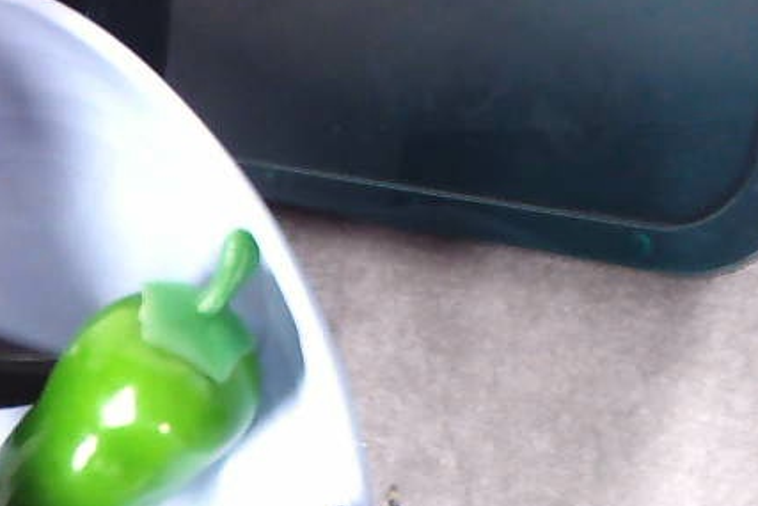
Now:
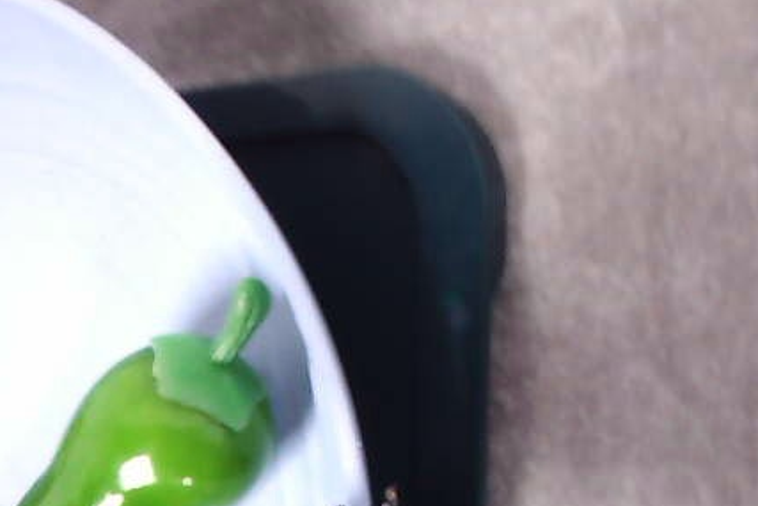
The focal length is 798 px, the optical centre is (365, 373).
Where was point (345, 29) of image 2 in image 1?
out of view
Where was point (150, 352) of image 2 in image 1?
moved
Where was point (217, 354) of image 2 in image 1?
moved
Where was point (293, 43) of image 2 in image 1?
out of view
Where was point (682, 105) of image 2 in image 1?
out of view
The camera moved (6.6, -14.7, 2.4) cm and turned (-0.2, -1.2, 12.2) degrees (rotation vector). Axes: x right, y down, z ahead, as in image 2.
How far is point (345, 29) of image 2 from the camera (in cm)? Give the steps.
Same point in image 1: out of view, so can't triangulate
Estimated depth ~ 14.2 cm
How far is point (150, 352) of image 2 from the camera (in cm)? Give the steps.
Same point in image 1: it moved, so can't triangulate
Estimated depth ~ 13.2 cm
